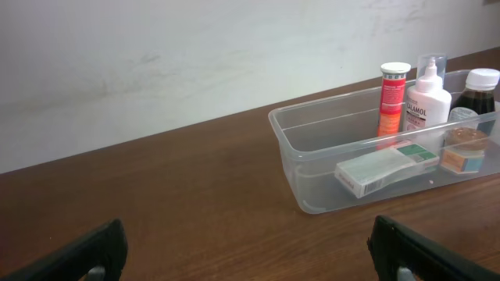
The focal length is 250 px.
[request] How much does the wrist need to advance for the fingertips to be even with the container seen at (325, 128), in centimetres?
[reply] Approximately 29.5 centimetres
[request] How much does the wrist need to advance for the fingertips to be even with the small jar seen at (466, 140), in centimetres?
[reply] Approximately 19.2 centimetres
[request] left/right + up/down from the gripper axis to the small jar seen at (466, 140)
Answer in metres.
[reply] Right: 0.251 metres, down: 0.056 metres
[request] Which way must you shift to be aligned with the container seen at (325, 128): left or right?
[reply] Right
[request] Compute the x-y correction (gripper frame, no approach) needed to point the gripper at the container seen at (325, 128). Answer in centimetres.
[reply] Right: 11.7 centimetres, down: 8.5 centimetres
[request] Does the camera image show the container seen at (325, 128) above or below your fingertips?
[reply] Above
